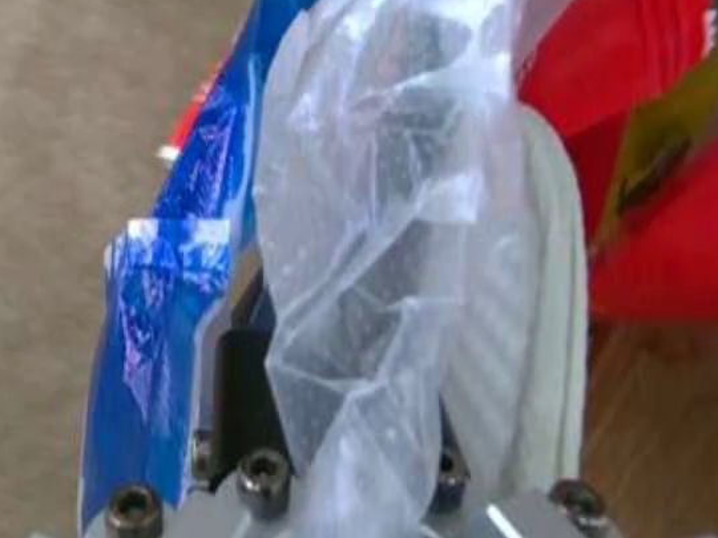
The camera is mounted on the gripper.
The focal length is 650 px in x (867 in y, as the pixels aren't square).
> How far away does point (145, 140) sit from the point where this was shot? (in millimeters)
It's roughly 418mm from the lens.
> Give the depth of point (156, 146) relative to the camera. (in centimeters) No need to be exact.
42cm from the camera.
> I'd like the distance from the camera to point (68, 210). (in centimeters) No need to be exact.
I'd estimate 38cm.
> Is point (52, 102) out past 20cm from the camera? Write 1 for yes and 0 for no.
1
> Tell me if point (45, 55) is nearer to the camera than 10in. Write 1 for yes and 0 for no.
0
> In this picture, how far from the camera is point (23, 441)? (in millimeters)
331mm or so.
